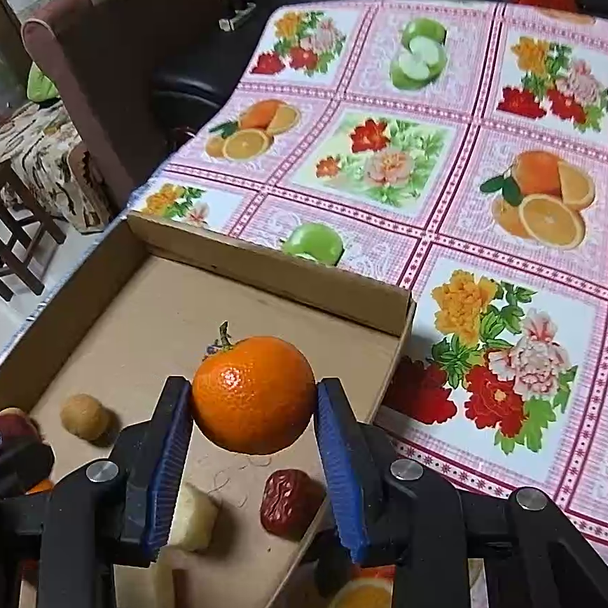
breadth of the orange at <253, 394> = 3.5 cm
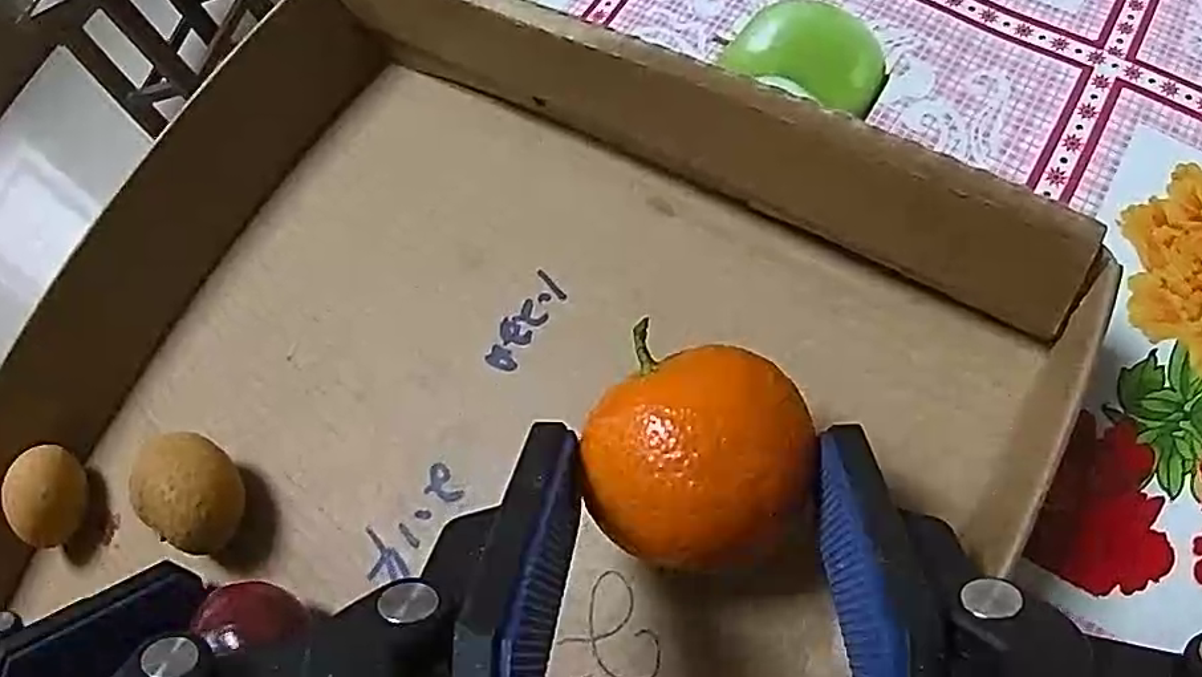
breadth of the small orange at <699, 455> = 3.5 cm
